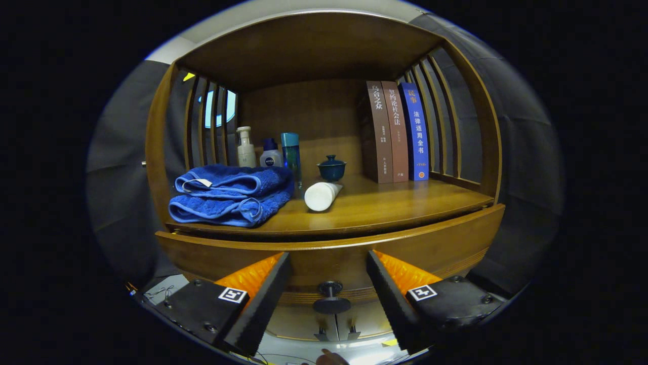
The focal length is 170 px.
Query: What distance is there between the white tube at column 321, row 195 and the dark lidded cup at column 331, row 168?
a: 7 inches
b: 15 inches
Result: a: 7 inches
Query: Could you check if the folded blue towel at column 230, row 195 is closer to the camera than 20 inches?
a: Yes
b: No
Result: a: Yes
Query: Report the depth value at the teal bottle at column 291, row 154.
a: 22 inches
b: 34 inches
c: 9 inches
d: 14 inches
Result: d: 14 inches
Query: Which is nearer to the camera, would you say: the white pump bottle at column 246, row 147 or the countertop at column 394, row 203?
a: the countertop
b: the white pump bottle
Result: a: the countertop
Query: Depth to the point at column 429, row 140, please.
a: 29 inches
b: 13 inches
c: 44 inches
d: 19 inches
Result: b: 13 inches
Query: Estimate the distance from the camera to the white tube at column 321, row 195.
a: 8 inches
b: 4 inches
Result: a: 8 inches
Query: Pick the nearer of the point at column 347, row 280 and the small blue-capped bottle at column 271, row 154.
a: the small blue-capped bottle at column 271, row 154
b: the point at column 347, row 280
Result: b: the point at column 347, row 280
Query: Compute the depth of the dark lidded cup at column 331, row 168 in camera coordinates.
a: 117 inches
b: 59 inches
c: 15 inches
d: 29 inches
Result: c: 15 inches
